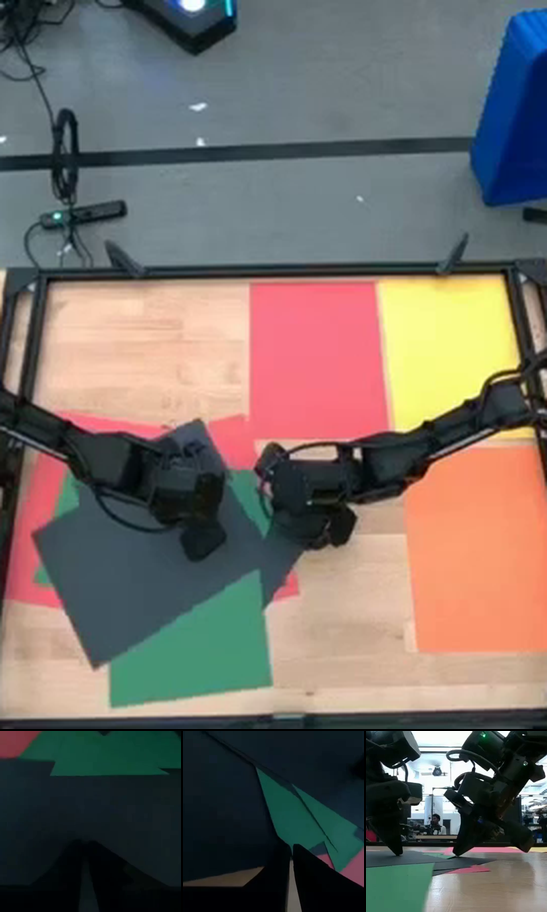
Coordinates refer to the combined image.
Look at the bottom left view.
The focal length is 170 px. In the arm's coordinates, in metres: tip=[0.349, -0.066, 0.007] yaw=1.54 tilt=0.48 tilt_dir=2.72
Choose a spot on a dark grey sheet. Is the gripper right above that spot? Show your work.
Dark grey sheet: at (2, 815)
Where the gripper would land: (81, 847)
Gap right in the image ≈ -0.051 m
Gap up in the image ≈ 0.020 m
Image right, in the arm's axes = (cos(yaw), sin(yaw)) = (cos(1.54), sin(1.54)) = (0.031, 1.000)
Image up, in the arm's axes = (-sin(yaw), cos(yaw)) = (-1.000, 0.031)
Move = gap right × image right + gap up × image up = -0.051 × (0.031, 1.000) + 0.020 × (-1.000, 0.031) = (-0.022, -0.050) m
Target = tip + move = (0.349, -0.066) + (-0.022, -0.050) = (0.327, -0.116) m
Length of the move = √((-0.022)² + (-0.050)²) = 0.055 m
Lined up (within 0.02 m)? 0.055 ≥ 0.02, so no
